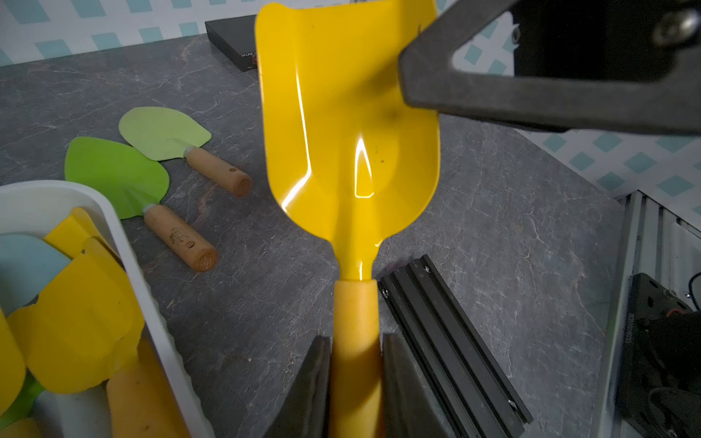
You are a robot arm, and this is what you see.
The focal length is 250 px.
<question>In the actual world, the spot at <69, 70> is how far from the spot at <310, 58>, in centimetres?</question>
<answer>Between the spot at <69, 70> and the spot at <310, 58>, the distance is 43 cm.</answer>
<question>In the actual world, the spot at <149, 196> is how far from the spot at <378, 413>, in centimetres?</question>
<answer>Between the spot at <149, 196> and the spot at <378, 413>, the distance is 28 cm.</answer>
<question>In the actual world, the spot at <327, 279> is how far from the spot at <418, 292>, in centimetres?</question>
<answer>Between the spot at <327, 279> and the spot at <418, 292>, the distance is 9 cm.</answer>
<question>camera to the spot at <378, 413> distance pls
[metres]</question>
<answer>The z-distance from the camera to the spot at <378, 413> is 0.06 m.</answer>
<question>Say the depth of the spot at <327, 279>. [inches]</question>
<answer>Seen from the camera, the spot at <327, 279> lies at a depth of 10 in.</answer>
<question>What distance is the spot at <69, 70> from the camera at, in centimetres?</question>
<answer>Seen from the camera, the spot at <69, 70> lies at a depth of 32 cm.</answer>
